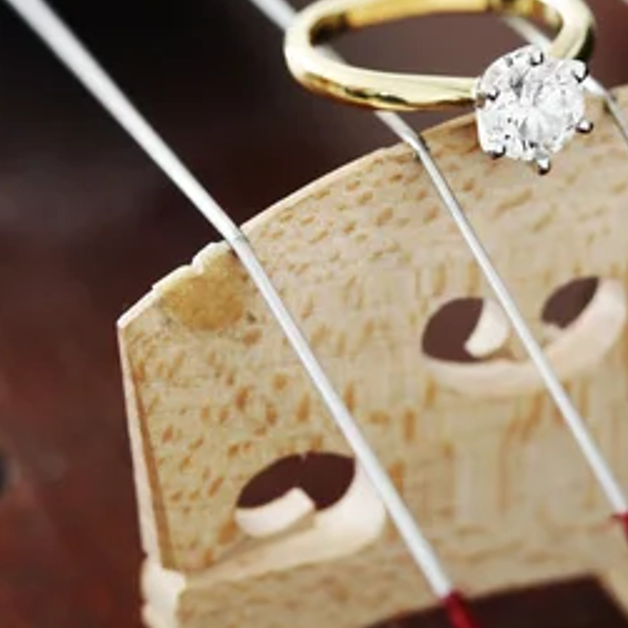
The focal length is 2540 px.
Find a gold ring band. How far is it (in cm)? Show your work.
Position in the image: (421, 6)
Opposite edges: (286, 58), (584, 3)
Apparent size = sqrt((584 - 286)**2 + (58 - 3)**2) = 303 px
Actual size ~ 1.9 cm
Depth = focal length * actual size / apparent size = 2540 * 1.9 / 303 = 15.9 cm
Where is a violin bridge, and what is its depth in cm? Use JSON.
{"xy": [481, 404], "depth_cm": 15.9}
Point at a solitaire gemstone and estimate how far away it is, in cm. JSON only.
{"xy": [529, 106], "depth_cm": 14.7}
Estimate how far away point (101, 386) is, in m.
0.19
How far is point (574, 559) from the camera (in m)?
0.17
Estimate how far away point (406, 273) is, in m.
0.15
